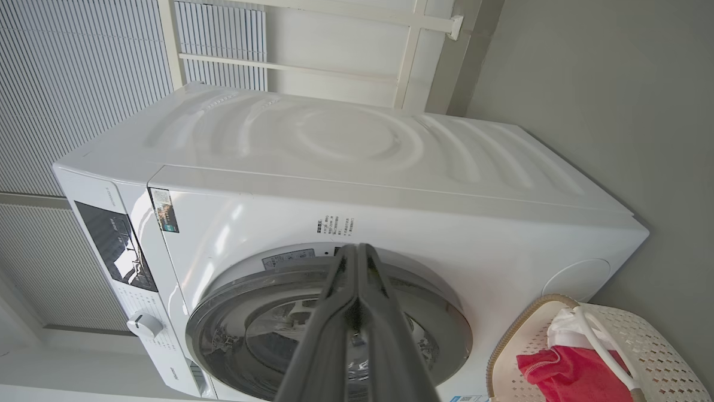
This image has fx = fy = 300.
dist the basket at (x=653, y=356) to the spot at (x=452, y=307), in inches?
I get 9.4 in.
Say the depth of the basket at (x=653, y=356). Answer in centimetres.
It's roughly 34.4 cm from the lens.
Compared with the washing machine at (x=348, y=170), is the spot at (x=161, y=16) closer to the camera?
No.
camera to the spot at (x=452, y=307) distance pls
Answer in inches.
It's roughly 17.0 in from the lens.
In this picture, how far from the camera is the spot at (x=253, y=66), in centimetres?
It's 118.3 cm away.
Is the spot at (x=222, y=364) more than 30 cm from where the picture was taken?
Yes.
